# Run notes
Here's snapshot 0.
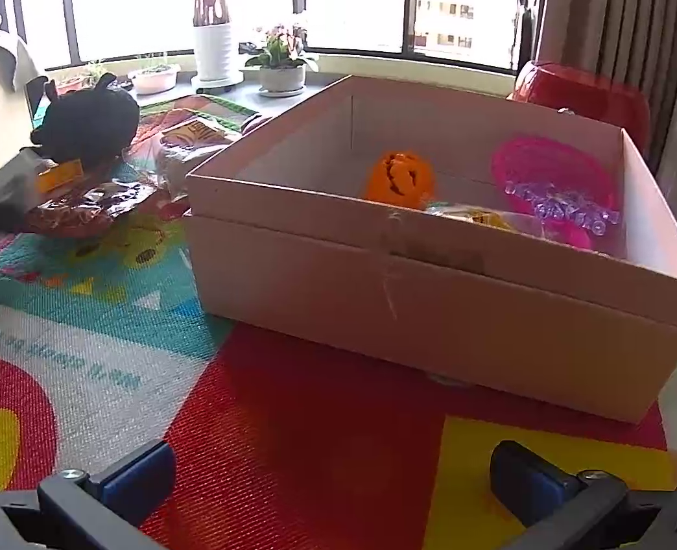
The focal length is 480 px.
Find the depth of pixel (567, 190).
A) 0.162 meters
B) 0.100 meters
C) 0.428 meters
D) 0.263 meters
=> D
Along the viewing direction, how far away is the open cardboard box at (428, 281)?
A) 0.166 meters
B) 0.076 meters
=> A
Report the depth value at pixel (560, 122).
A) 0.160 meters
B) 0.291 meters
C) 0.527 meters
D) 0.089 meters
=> B
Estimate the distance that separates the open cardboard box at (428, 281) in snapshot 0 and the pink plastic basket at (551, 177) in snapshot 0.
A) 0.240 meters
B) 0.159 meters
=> B
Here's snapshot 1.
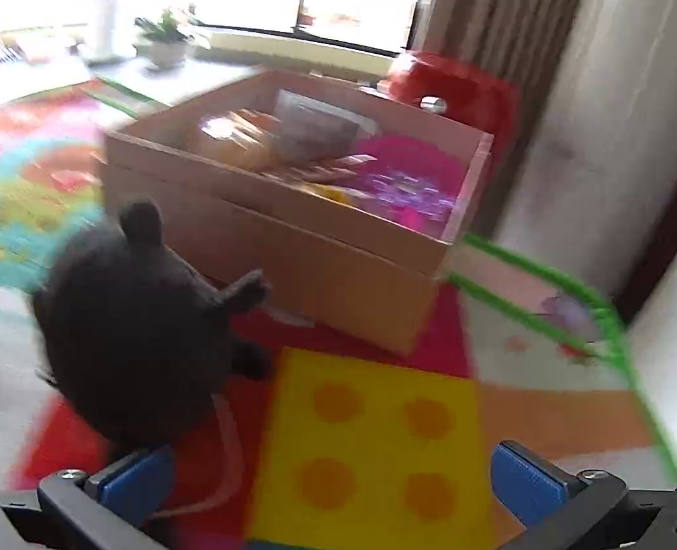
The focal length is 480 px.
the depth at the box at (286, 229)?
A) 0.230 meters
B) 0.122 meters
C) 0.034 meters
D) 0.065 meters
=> A
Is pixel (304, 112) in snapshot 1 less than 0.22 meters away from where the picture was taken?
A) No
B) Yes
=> A
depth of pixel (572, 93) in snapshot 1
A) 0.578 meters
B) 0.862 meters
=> B
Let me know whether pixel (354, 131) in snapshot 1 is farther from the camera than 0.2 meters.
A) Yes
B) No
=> A
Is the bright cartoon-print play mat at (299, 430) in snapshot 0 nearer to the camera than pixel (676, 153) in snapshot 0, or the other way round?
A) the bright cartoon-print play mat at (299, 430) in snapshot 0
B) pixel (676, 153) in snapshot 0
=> A
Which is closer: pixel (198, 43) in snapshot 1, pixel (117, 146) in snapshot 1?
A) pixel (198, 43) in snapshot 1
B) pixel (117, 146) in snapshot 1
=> B
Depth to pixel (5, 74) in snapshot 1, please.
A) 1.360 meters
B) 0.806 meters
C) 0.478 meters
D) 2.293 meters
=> D
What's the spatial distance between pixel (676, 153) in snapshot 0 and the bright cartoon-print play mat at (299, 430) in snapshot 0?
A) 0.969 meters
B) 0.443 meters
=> A
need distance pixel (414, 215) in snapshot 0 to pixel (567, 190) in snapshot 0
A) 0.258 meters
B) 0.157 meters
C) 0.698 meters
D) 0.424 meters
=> B
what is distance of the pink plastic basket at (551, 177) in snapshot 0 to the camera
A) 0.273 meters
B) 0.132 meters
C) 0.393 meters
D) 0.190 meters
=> A
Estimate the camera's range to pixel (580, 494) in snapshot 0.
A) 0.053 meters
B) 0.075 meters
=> B
